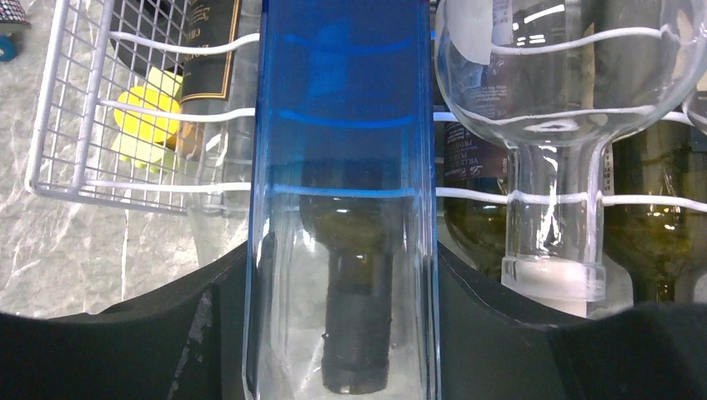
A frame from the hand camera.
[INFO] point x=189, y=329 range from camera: 3.1 inches
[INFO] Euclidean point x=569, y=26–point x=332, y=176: 3.6 inches
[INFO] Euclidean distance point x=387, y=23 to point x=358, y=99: 1.2 inches
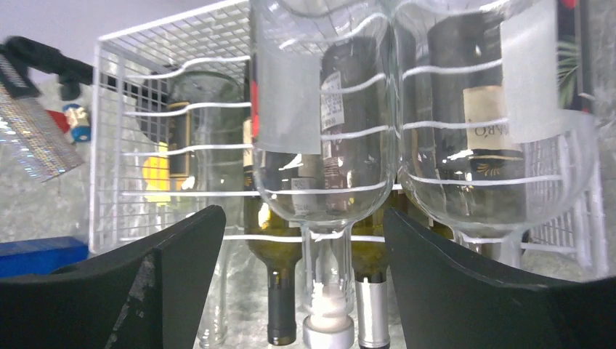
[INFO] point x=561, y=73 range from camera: 5.8 inches
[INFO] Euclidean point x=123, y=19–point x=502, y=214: 20.4 inches
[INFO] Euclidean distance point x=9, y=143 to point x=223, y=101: 7.2 inches
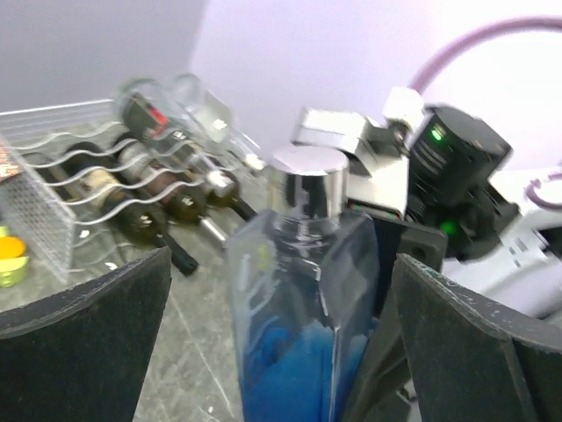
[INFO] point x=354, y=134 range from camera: 8.2 inches
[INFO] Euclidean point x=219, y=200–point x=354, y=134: 22.0 inches
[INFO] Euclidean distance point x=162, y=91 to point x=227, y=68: 12.6 inches
